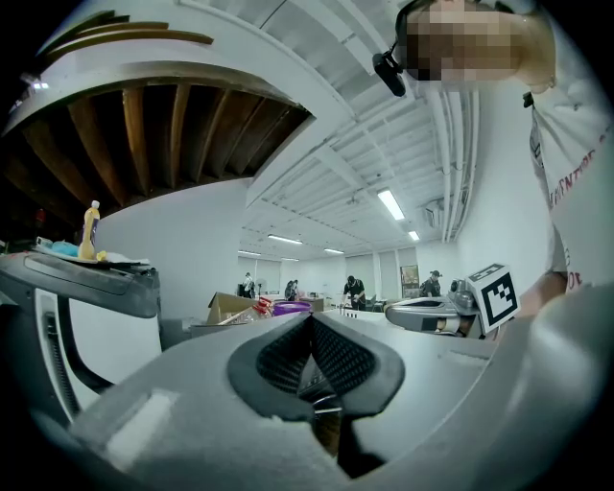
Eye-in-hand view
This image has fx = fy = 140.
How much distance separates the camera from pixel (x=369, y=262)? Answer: 470.3 centimetres
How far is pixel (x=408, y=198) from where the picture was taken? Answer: 241.2 centimetres
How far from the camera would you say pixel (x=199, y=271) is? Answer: 131.0 centimetres
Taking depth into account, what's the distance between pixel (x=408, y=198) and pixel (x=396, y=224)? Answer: 92.6 centimetres
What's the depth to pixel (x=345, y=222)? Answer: 365.8 centimetres
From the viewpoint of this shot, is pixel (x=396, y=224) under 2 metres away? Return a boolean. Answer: false
